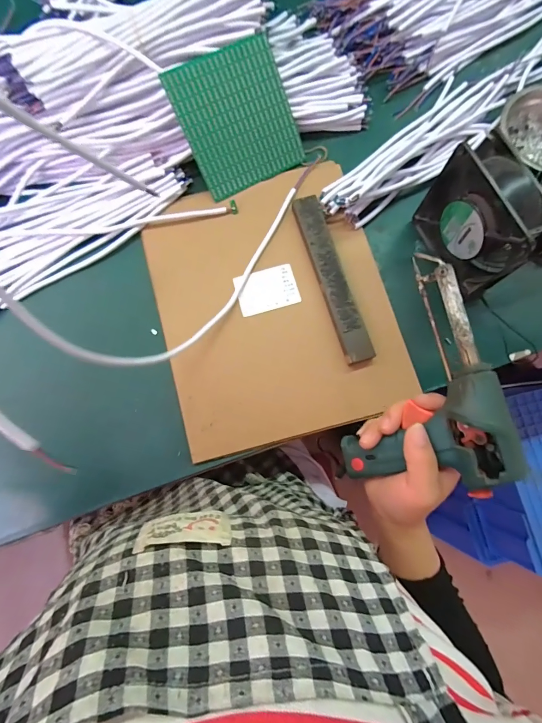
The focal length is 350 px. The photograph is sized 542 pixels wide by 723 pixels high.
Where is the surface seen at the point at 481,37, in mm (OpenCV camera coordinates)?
(294, -453, 487)

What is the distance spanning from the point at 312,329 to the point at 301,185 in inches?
7.22

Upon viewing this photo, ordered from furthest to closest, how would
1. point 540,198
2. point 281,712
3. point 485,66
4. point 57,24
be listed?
point 485,66 → point 57,24 → point 540,198 → point 281,712

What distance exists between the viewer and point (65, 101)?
0.39 meters

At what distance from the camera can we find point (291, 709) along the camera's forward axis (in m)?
0.15

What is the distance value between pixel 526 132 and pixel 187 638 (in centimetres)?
64.1

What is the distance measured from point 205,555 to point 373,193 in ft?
1.33

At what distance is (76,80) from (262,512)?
0.48 m

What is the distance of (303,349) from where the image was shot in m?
0.41

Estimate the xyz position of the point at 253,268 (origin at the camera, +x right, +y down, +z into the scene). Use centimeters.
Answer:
(-2.1, -11.0, 41.2)

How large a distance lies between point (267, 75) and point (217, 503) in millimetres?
468

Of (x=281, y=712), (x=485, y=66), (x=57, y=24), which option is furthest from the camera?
(x=485, y=66)

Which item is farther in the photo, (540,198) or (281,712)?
(540,198)

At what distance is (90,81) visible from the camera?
384 millimetres

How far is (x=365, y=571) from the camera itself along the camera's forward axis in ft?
0.72

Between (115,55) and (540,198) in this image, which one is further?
(115,55)

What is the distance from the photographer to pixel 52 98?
377mm

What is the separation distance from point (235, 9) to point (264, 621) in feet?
1.87

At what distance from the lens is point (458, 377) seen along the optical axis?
0.27 meters

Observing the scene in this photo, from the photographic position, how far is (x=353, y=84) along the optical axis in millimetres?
442

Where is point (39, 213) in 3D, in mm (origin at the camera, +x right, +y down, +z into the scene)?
(-282, -181, 424)

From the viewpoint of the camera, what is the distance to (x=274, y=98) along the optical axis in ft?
1.35
